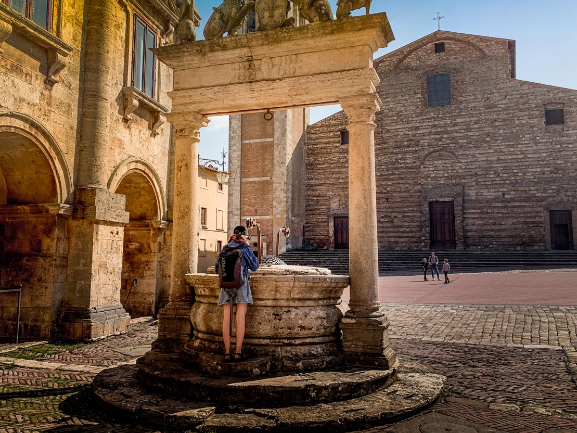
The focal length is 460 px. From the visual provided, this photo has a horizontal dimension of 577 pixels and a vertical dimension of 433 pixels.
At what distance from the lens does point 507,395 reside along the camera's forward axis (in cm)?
495

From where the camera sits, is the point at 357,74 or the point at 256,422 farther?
the point at 357,74

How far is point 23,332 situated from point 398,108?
26203mm

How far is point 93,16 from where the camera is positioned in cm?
905

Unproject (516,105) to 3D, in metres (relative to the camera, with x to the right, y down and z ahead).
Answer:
(13.31, -6.48, 27.23)

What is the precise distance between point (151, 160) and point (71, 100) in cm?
261

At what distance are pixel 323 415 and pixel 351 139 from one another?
3204 mm

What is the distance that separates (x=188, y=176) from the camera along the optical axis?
6247 millimetres

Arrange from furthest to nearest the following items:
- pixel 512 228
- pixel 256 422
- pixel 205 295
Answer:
pixel 512 228 > pixel 205 295 > pixel 256 422

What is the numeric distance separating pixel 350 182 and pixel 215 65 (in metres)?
2.49

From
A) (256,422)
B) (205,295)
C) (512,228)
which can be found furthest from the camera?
(512,228)

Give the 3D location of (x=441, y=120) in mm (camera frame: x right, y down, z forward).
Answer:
(9449, -5941, 28700)

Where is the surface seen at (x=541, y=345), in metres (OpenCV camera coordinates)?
(4.22, 2.15, 7.79)

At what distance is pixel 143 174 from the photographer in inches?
417

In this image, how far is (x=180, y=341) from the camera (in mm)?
5750

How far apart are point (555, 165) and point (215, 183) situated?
2055 centimetres

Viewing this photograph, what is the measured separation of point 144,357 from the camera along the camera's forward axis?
551 cm

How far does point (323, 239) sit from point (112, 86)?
71.6 ft

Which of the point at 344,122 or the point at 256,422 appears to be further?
the point at 344,122

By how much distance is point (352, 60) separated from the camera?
18.9 feet

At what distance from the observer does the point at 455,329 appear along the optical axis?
9.40 metres

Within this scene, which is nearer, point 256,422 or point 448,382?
point 256,422

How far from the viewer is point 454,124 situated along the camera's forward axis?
93.2 ft
